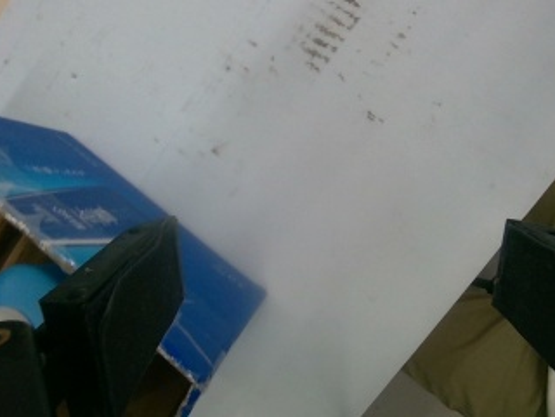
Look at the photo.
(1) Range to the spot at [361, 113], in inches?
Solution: Around 13.1 inches.
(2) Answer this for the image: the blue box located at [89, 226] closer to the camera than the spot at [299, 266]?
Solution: yes
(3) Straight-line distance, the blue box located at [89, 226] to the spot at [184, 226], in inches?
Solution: Estimated: 4.9 inches.
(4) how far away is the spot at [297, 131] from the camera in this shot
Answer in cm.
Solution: The camera is 34.2 centimeters from the spot at [297, 131].
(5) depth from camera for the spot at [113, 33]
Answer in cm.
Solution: Depth: 36.1 centimeters.
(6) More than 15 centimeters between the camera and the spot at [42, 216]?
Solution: yes
